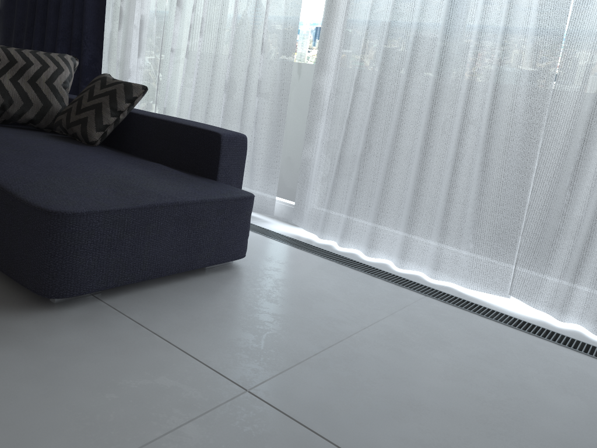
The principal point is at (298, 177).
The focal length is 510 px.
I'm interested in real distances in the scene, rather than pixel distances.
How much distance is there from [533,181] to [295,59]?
1.44 m

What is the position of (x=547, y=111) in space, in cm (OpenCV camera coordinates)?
(95, -25, 196)

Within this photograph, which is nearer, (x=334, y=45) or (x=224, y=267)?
(x=224, y=267)

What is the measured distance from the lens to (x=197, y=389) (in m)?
1.18

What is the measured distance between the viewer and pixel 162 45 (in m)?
3.36

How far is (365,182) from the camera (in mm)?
2435

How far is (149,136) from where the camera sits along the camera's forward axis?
2.45 metres

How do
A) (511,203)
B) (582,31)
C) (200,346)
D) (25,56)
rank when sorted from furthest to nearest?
(25,56) → (511,203) → (582,31) → (200,346)

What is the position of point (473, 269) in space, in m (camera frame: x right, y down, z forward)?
(0.72, 0.38, 2.14)

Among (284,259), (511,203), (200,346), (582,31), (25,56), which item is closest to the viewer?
(200,346)

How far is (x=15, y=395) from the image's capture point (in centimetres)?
106

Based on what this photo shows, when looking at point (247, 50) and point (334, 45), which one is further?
point (247, 50)

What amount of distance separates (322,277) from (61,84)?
1776 millimetres

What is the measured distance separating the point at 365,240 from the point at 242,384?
51.9 inches

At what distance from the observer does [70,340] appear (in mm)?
1306

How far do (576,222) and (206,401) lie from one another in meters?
1.51

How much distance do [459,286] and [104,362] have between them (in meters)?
1.54

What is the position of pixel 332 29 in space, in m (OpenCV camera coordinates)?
(0.17, -0.73, 2.54)

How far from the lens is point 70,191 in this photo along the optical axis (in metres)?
1.61

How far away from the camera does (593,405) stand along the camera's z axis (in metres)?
1.39

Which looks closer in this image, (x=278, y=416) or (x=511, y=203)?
(x=278, y=416)

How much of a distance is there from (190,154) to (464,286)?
1312mm

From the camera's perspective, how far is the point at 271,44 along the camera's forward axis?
282 centimetres
